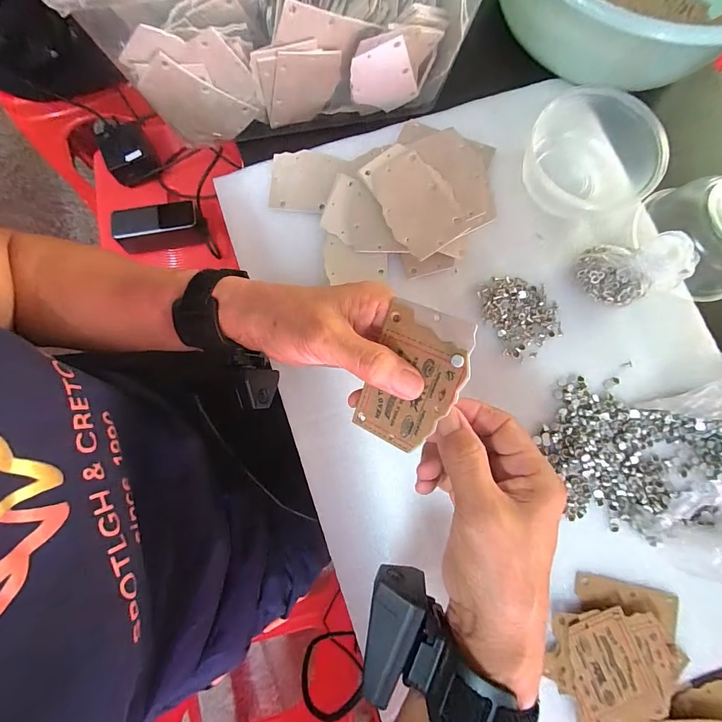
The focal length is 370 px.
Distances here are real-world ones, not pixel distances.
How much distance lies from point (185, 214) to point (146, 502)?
528 millimetres

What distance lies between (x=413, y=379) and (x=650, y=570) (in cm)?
26.2

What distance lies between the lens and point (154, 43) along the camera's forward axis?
10.33 inches

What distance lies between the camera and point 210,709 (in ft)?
3.00

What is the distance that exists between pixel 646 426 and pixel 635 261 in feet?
0.44

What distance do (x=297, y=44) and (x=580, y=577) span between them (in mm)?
462

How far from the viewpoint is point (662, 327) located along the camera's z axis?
0.33 meters

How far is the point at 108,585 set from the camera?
0.622 feet

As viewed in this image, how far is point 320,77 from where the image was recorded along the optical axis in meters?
0.31

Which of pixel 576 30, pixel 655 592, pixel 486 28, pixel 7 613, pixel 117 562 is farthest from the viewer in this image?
pixel 486 28

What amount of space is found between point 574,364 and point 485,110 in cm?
26.2

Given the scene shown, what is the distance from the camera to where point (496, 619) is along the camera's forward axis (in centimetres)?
18.3

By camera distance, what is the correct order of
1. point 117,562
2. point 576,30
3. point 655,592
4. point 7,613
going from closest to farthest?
point 7,613 < point 117,562 < point 655,592 < point 576,30

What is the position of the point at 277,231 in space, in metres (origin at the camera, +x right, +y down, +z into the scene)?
(-0.076, -0.119, 0.338)

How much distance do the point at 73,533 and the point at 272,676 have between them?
3.417ft

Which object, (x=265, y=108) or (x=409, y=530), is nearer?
(x=409, y=530)

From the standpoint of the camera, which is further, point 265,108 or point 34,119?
point 34,119

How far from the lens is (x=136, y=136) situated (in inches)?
23.81

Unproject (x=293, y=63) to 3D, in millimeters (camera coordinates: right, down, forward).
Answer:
(-53, -232, 289)

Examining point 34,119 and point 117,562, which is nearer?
point 117,562

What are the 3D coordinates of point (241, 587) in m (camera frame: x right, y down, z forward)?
(-0.115, 0.219, 0.357)

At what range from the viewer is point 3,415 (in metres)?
0.17

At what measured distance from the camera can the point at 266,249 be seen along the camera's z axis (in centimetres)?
33.6
